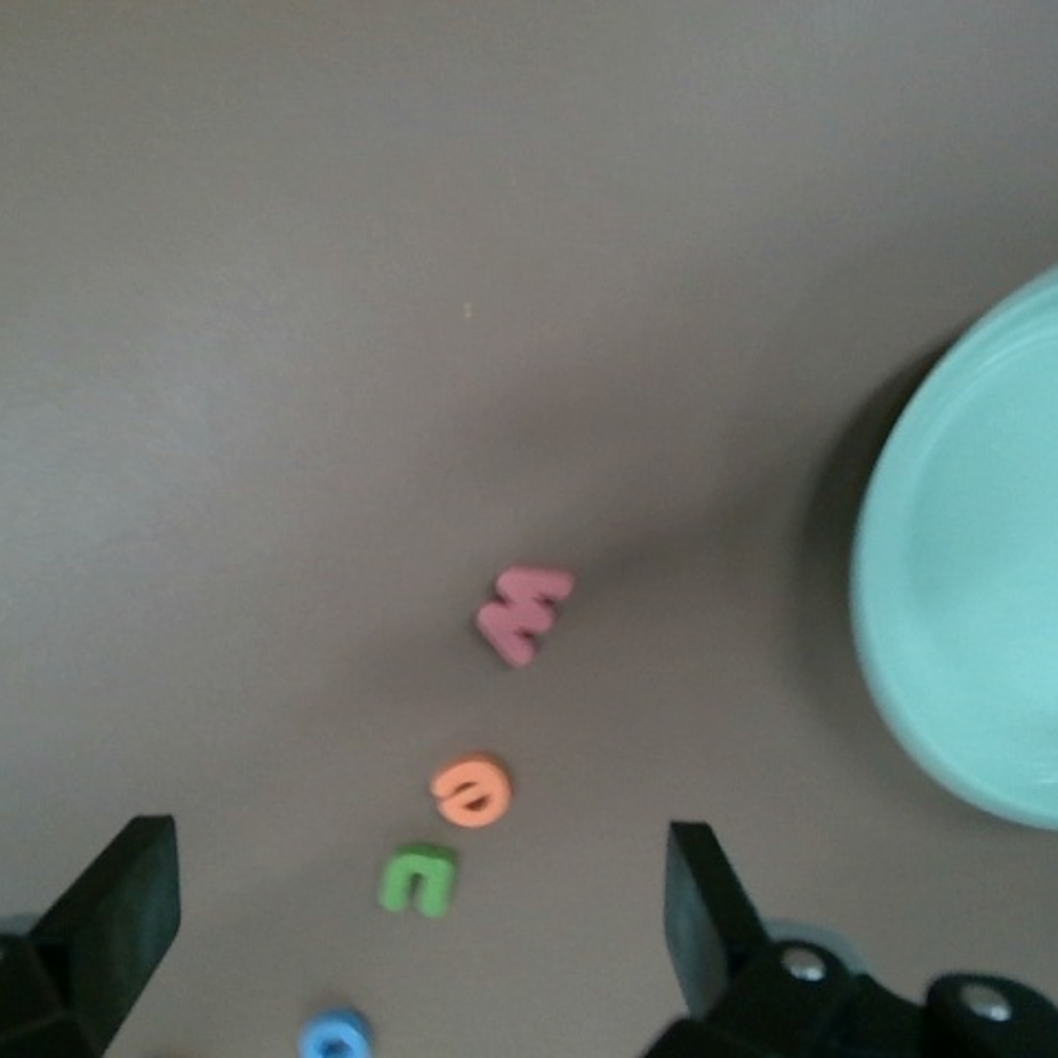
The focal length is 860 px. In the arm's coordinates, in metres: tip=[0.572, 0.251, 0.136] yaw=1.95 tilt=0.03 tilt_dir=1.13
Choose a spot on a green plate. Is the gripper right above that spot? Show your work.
Green plate: at (1054, 554)
Spot straight below the gripper: (442, 645)
Gap right in the image ≈ 0.220 m
Gap up in the image ≈ 0.030 m
Image right, in the arm's axes = (cos(yaw), sin(yaw)) = (cos(1.95), sin(1.95)) = (-0.370, 0.929)
Image up, in the arm's axes = (-sin(yaw), cos(yaw)) = (-0.929, -0.370)
Move = gap right · image right + gap up · image up = 0.220 · (-0.370, 0.929) + 0.030 · (-0.929, -0.370) = (-0.109, 0.193) m
Target = tip + move = (0.572, 0.251) + (-0.109, 0.193) = (0.463, 0.444) m
Length of the move = √((-0.109)² + 0.193²) = 0.222 m
Lined up (within 0.02 m)? 0.222 ≥ 0.02, so no
